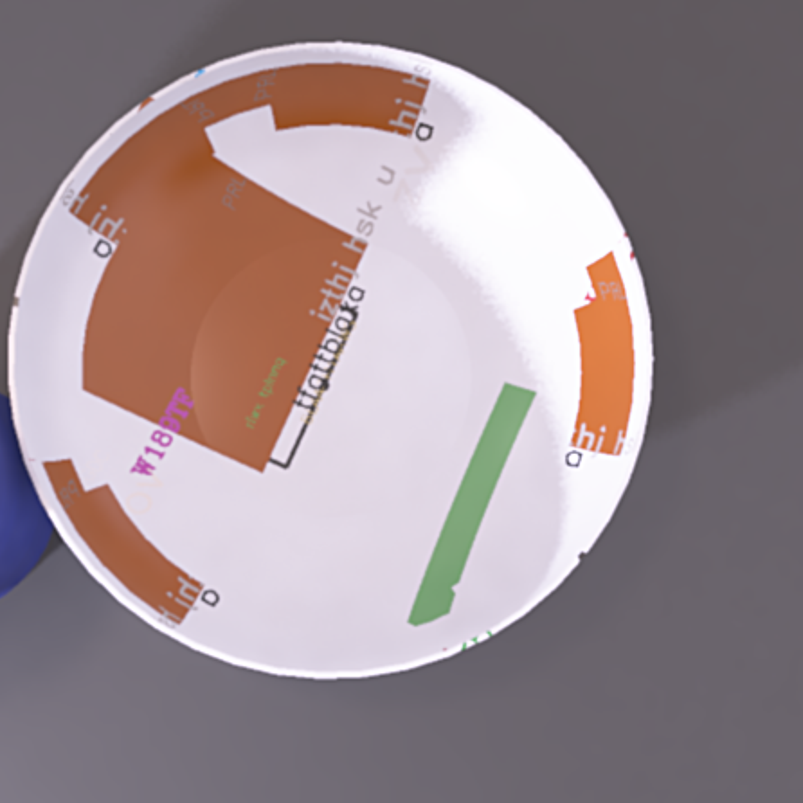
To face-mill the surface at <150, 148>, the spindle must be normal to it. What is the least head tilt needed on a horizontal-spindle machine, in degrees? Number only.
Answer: 27
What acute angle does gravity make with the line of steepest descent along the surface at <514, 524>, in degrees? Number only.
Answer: 47
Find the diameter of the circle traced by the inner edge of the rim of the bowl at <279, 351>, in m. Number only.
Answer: 0.19
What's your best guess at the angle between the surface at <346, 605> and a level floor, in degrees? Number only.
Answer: 42
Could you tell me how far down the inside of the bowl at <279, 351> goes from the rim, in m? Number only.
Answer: 0.05
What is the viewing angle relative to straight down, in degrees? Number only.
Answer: 8
